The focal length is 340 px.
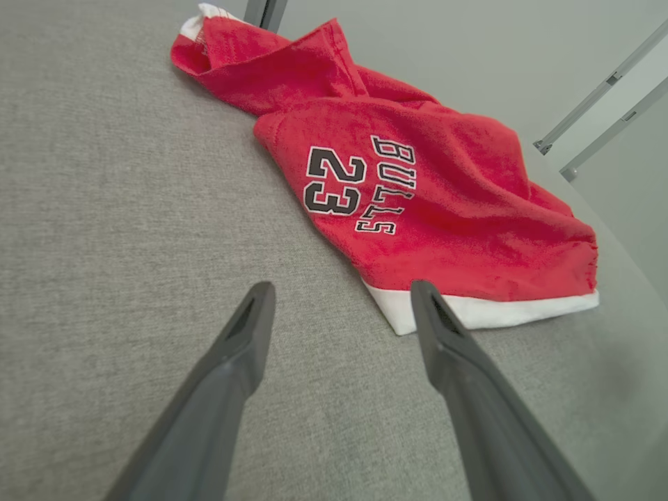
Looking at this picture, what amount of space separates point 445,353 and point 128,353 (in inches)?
4.33

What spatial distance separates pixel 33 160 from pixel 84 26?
0.448 ft

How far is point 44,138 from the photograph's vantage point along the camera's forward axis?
0.506 feet

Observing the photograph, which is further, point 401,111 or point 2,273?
point 401,111

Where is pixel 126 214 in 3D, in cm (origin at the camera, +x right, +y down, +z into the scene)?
(-9.0, -1.5, 15.0)

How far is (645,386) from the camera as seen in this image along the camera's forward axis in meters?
0.286

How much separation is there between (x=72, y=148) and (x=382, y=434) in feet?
0.627

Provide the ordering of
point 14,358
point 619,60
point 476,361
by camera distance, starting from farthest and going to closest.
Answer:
point 619,60, point 14,358, point 476,361

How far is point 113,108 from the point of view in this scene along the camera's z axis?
0.597ft

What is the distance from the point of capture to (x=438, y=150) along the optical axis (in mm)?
194

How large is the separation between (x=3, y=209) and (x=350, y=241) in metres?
0.147

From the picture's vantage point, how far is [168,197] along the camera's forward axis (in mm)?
164

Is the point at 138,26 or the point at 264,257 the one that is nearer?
the point at 264,257

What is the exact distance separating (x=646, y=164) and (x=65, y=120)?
122.7cm

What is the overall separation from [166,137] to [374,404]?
0.173 m

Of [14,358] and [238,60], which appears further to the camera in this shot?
[238,60]

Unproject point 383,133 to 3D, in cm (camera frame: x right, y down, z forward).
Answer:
(2.8, -6.6, 19.1)

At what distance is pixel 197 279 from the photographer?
14.9 centimetres

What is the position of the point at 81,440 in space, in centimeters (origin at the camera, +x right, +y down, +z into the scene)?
(-7.9, 5.9, 10.8)

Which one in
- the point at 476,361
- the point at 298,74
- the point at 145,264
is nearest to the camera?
the point at 476,361

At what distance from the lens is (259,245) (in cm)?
17.2

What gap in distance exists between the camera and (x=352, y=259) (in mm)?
185

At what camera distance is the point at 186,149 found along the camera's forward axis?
7.32 inches
